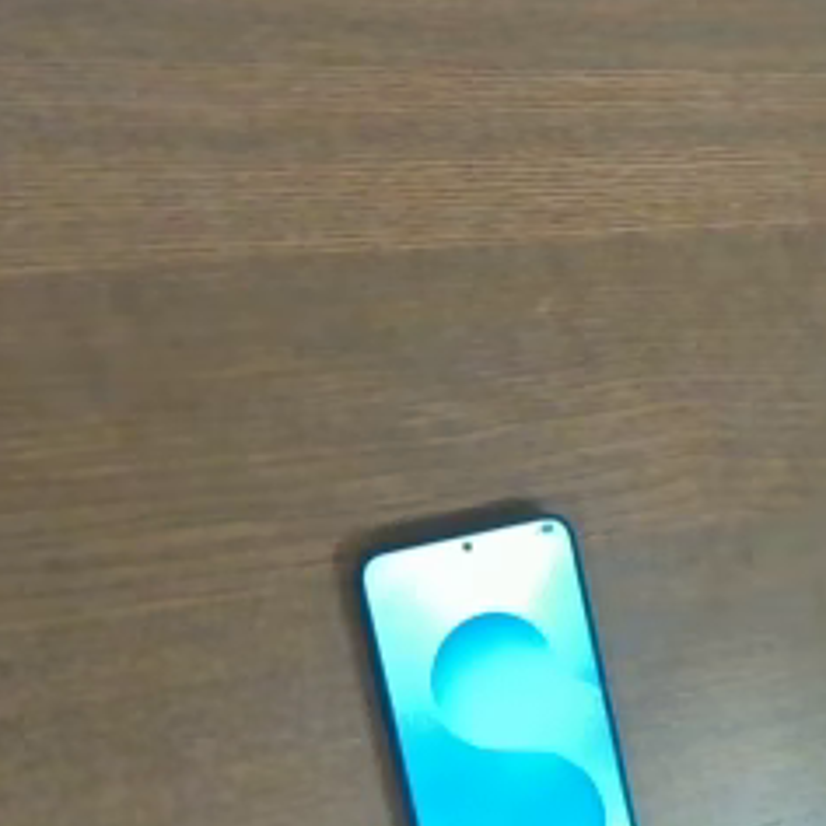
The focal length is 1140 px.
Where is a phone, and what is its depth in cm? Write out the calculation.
Position in the image: (481, 607)
Edge pixels: (404, 789), (616, 743)
Size in the image = √((616 - 404)² + (789 - 743)²) = 217 px
Physical size ≈ 7.4 cm
Distance = focal length · physical size / size in the image = 1140 · 7.4 / 217 = 38.9 cm
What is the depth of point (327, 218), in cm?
37.4
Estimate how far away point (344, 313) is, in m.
0.38
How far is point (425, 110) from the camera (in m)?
0.39
